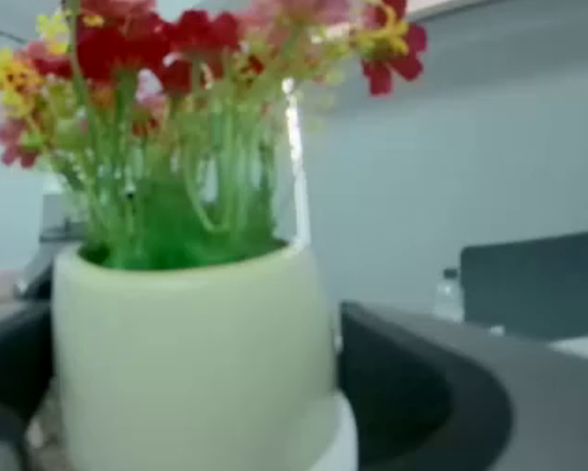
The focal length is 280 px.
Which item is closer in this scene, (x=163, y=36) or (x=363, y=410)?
(x=163, y=36)

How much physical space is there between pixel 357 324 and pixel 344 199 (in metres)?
1.03

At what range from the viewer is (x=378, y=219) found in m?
1.05

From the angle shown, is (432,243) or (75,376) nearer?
(75,376)

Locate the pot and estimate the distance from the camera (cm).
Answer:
[187, 380], 5.5 cm

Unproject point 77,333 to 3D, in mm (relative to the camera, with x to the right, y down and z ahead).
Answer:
(-47, 26, 53)

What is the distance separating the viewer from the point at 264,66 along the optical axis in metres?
0.07

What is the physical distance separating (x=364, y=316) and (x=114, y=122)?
0.289 feet

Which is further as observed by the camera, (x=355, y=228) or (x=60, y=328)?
(x=355, y=228)

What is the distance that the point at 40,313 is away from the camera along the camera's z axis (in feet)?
0.18

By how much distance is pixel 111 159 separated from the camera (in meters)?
0.06

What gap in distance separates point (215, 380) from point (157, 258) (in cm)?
3.5

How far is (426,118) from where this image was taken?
3.063 ft

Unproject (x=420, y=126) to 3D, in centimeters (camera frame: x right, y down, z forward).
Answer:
(44.6, -34.2, 94.5)

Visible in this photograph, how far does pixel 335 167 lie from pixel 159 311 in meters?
1.09

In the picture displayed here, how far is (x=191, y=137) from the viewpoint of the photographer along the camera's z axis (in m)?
0.07

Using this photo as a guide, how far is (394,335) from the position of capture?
0.237 ft

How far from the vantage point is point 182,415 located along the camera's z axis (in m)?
0.06
